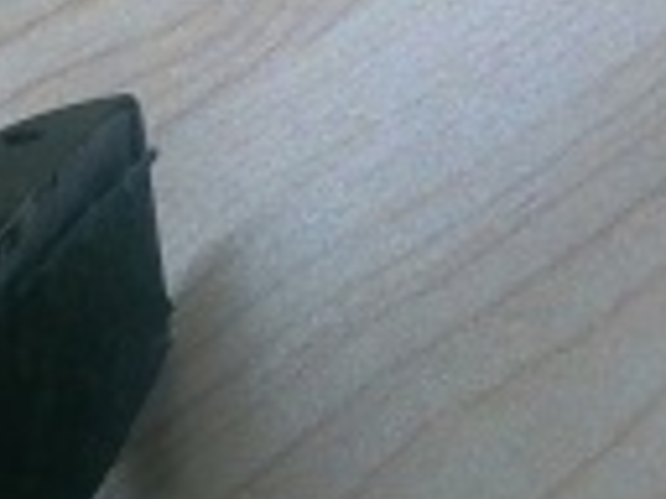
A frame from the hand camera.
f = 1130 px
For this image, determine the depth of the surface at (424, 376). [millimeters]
about 101mm
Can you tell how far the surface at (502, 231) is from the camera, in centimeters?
about 10.5cm
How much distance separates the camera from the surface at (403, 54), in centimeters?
about 11.3cm
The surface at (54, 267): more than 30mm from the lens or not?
yes
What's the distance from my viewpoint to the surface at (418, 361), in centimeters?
about 10.2cm
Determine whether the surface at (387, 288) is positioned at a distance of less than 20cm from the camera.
yes
